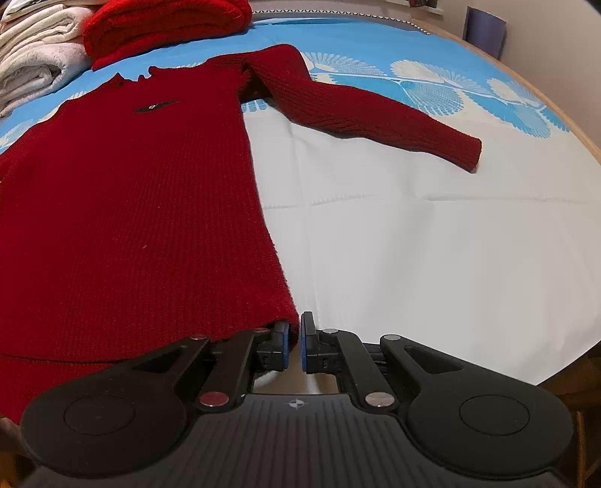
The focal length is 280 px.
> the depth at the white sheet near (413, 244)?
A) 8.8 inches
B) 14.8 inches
A)
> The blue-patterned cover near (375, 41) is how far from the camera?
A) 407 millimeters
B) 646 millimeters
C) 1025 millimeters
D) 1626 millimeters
B)
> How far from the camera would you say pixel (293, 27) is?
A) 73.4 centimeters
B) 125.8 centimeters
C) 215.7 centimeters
A)
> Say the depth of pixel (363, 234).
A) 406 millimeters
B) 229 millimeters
B)
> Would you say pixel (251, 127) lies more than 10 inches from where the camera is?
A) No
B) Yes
B)
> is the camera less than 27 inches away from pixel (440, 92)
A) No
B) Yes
B)
